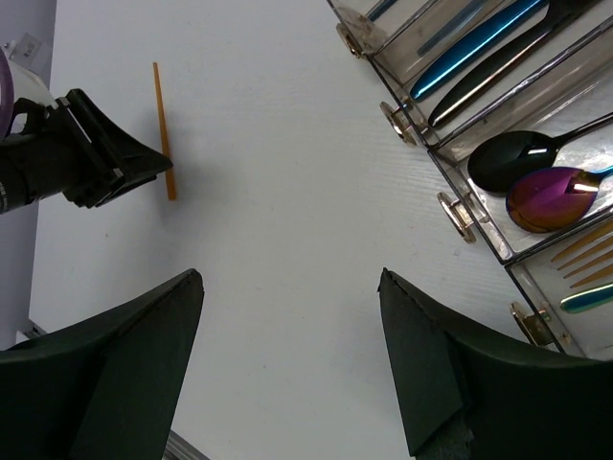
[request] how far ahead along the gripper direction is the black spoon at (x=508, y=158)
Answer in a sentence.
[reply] The forward distance from the fingertips along the gripper's pointing direction to the black spoon at (x=508, y=158) is 10.9cm.
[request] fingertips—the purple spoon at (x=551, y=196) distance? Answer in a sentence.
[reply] From the end effector fingertips to the purple spoon at (x=551, y=196) it is 17.2cm.
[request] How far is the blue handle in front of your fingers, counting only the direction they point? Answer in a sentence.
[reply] Along the gripper's pointing direction, the blue handle lies ahead of the fingertips by 19.2cm.
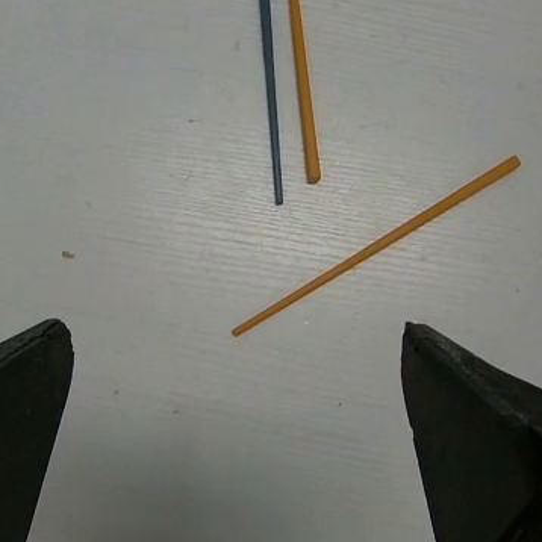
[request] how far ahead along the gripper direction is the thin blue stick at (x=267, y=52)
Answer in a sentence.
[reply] The forward distance from the fingertips along the gripper's pointing direction to the thin blue stick at (x=267, y=52) is 22.9cm.
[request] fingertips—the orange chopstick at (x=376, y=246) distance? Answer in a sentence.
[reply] From the end effector fingertips to the orange chopstick at (x=376, y=246) it is 19.7cm.
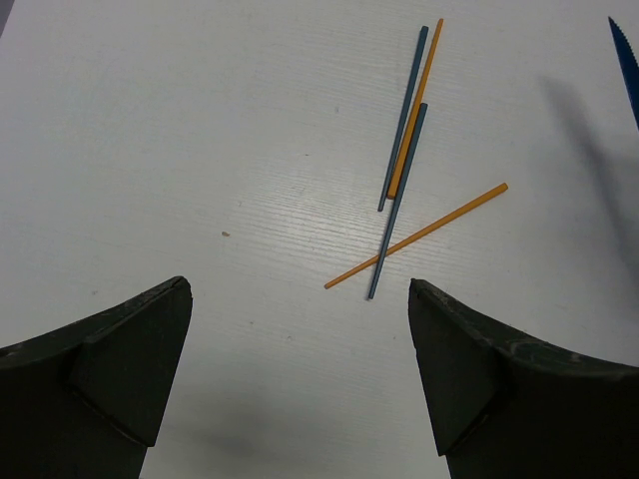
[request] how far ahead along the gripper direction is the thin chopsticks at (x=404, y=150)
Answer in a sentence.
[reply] The forward distance from the fingertips along the gripper's pointing direction to the thin chopsticks at (x=404, y=150) is 20.7cm.
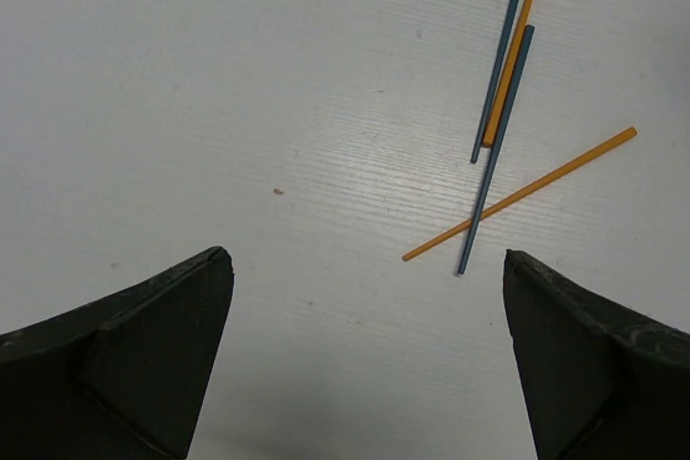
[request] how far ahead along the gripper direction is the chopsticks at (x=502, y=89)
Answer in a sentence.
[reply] The forward distance from the fingertips along the gripper's pointing direction to the chopsticks at (x=502, y=89) is 20.1cm.
